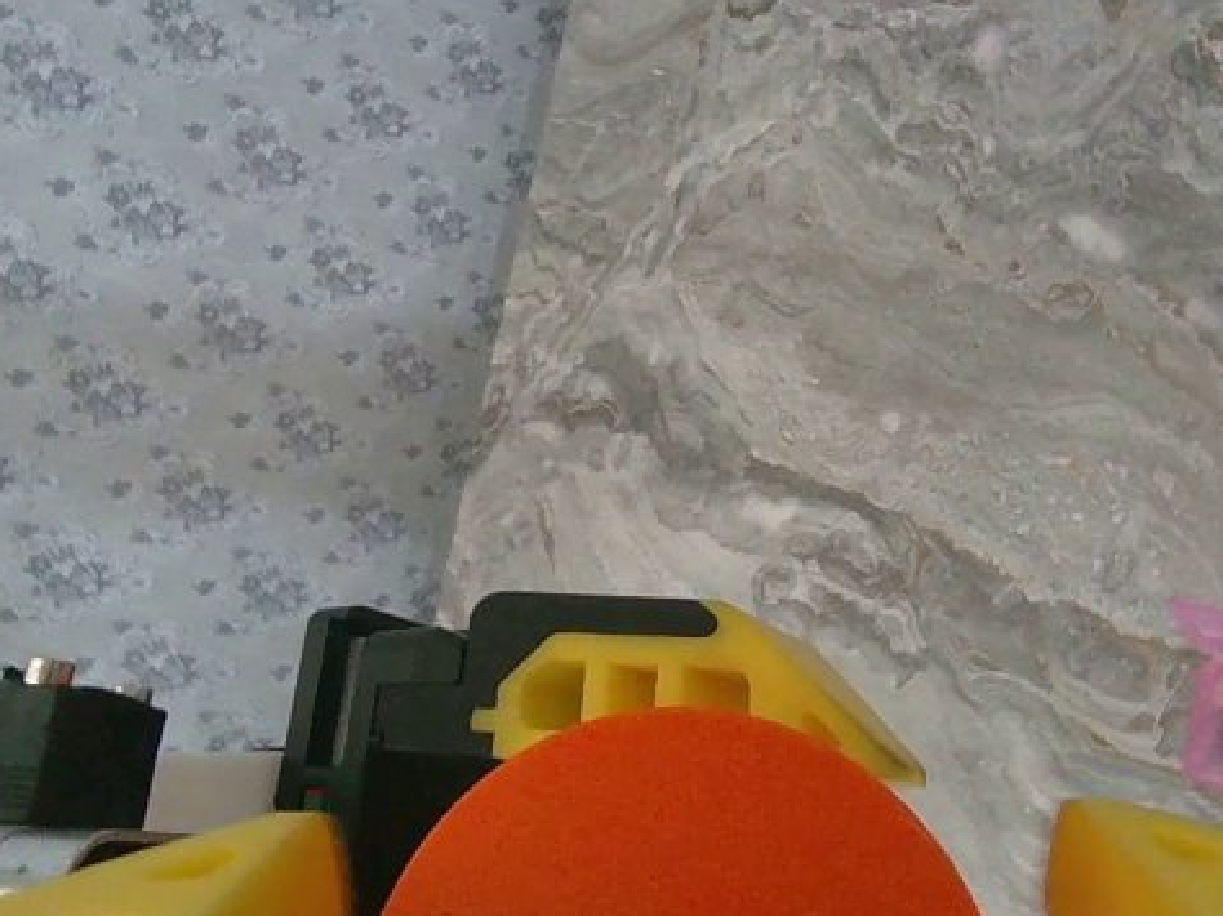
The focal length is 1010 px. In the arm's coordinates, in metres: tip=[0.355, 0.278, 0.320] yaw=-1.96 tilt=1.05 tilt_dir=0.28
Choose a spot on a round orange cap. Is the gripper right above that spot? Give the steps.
Round orange cap: pixel (679, 912)
Where the gripper would land: (693, 854)
Offset right in the image ≈ 0.008 m
Offset up in the image ≈ -0.003 m
Image right, in the arm's axes = (cos(yaw), sin(yaw)) = (cos(-1.96), sin(-1.96)) = (-0.379, -0.925)
Image up, in the arm's axes = (-sin(yaw), cos(yaw)) = (0.925, -0.379)
Move = offset right · image right + offset up · image up = 0.008 · (-0.379, -0.925) + (-0.003) · (0.925, -0.379) = (-0.006, -0.006) m
Target = tip + move = (0.355, 0.278) + (-0.006, -0.006) = (0.349, 0.272) m
Distance to move = √((-0.006)² + (-0.006)²) = 0.008 m
Lined up (within 0.02 m)? 0.008 < 0.02, so yes
